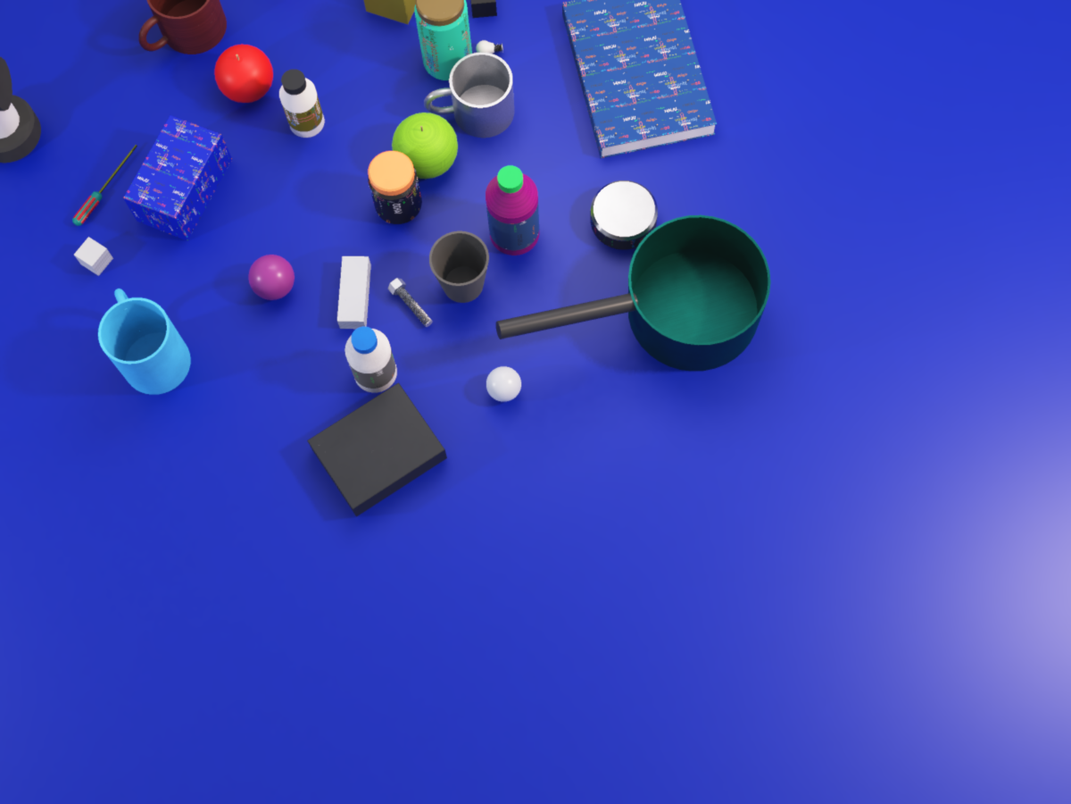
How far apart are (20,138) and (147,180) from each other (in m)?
0.200

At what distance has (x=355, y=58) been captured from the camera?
6.733 ft

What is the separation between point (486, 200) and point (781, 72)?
1.523 feet

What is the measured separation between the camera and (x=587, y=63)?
201.0cm

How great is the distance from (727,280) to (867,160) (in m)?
0.253

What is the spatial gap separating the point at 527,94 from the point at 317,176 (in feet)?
0.979

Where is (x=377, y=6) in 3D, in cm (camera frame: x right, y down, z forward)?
(-21.2, -53.1, 205.4)

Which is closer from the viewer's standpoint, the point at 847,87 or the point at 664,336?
the point at 664,336

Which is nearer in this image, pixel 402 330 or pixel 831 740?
pixel 831 740

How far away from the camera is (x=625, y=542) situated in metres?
1.822

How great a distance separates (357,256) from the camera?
1927 mm

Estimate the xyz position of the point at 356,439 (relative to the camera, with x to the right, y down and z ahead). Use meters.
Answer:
(-0.215, 0.044, 1.835)

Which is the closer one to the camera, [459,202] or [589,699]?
[589,699]

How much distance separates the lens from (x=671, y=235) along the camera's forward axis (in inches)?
74.42

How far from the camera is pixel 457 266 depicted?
6.367 ft

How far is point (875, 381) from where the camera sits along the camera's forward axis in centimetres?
188.3

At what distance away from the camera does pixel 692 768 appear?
173.3 centimetres

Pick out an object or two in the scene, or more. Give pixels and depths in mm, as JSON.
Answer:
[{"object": "pot", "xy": [680, 295], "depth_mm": 1923}, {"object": "box", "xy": [377, 449], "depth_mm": 1830}]
